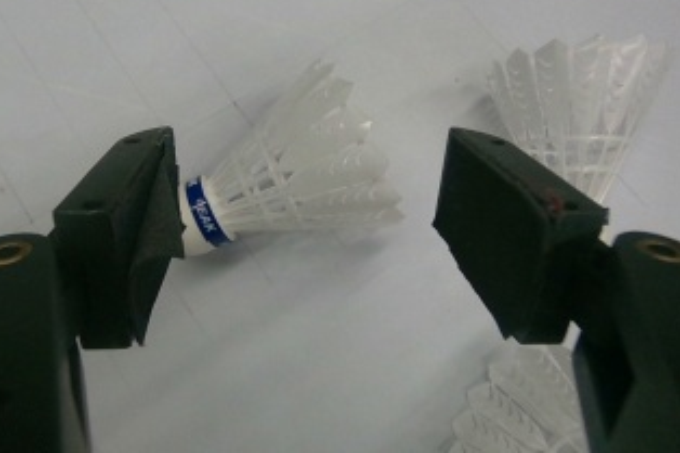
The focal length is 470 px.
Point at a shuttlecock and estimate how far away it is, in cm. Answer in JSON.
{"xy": [574, 92], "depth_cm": 16.1}
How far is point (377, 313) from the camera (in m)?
0.179
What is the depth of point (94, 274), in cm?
7.6
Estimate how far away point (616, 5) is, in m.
0.237
